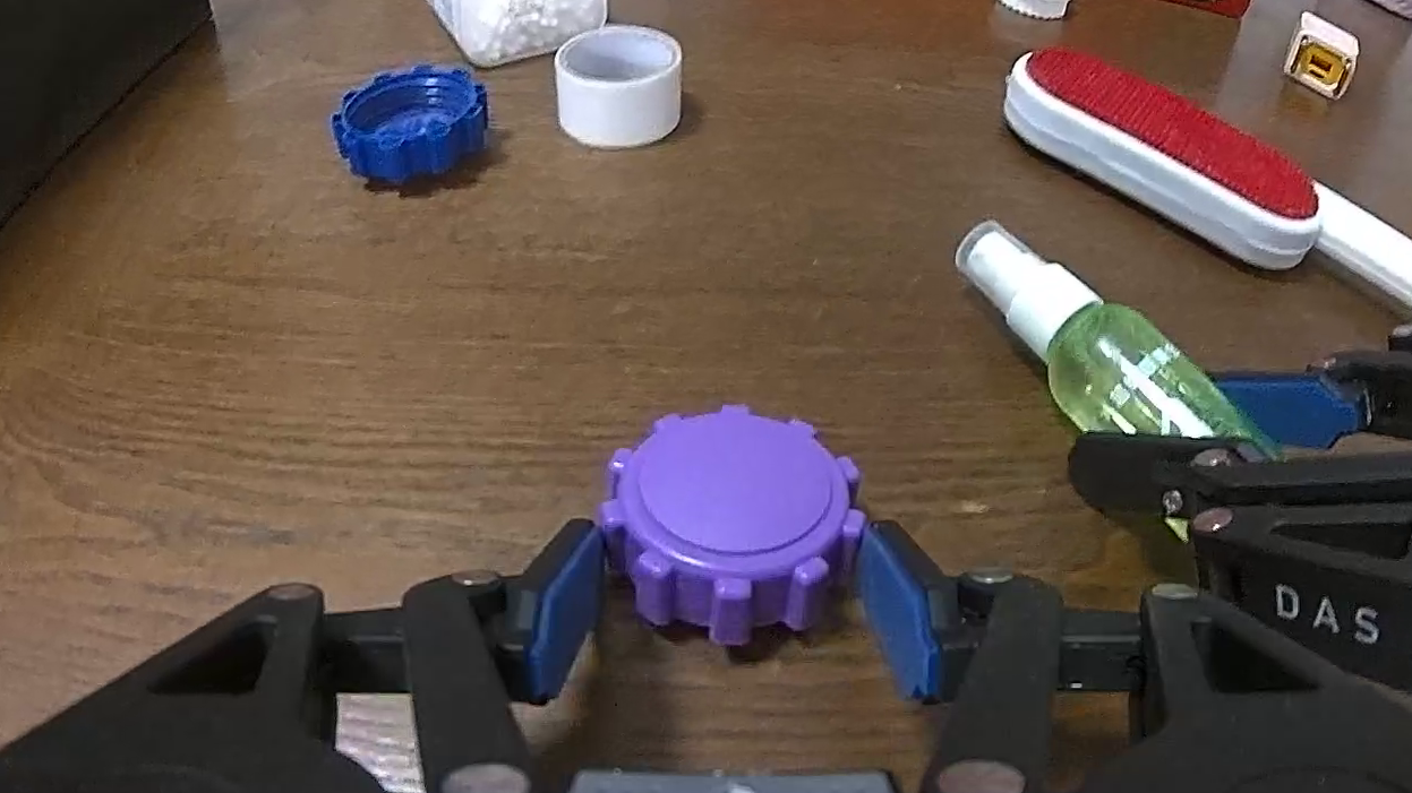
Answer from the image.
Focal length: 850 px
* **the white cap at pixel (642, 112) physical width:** 42 millimeters
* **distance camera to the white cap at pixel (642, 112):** 280 millimeters
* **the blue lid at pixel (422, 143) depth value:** 252 millimeters
